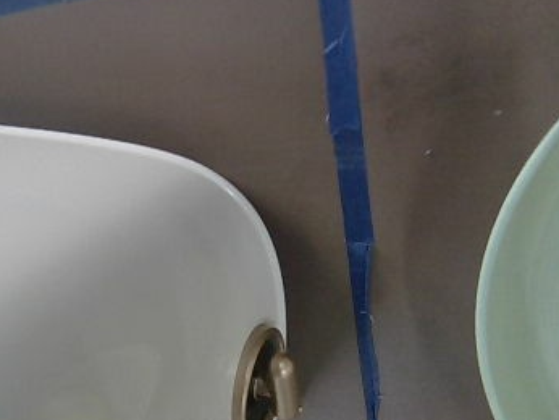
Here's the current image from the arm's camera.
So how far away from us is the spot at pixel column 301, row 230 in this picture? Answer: 27 cm
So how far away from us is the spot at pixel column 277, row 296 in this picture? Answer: 26 cm
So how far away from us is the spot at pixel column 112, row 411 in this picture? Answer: 17 cm
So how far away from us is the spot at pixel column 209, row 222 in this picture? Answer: 24 cm
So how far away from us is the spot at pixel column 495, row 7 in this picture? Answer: 23 cm
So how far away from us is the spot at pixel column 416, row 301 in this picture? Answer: 26 cm
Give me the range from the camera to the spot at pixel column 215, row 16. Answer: 25 cm
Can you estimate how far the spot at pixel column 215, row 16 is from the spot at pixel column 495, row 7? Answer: 9 cm
